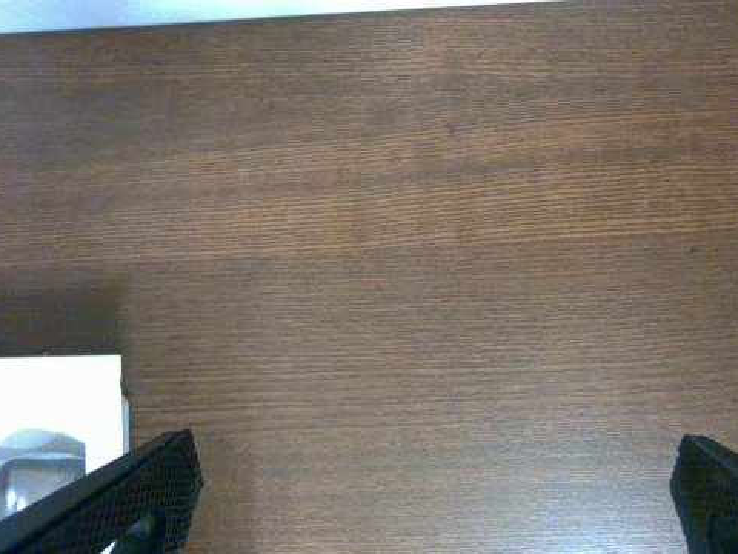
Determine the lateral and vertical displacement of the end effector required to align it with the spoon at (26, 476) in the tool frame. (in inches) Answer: In the gripper's own frame, pointing the fingers straight at the spoon at (26, 476) calls for a shift of 9.1 inches to the left and 5.9 inches down.
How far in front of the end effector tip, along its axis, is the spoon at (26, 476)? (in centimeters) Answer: The gripper's remaining advance to be level with the spoon at (26, 476) is 13.4 centimeters.
